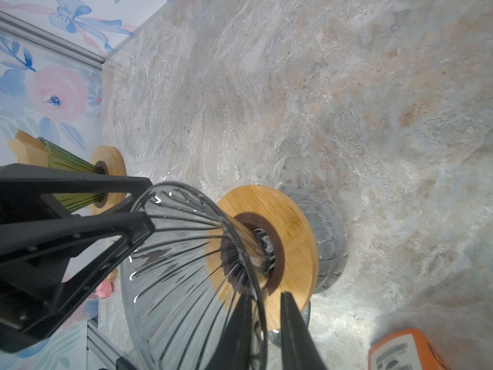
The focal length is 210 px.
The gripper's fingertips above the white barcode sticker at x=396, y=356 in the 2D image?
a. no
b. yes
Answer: b.
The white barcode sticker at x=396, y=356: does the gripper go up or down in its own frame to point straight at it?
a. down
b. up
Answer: a.
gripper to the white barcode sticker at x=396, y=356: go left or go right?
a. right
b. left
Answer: a.
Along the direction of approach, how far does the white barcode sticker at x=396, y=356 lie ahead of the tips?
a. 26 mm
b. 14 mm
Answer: a.
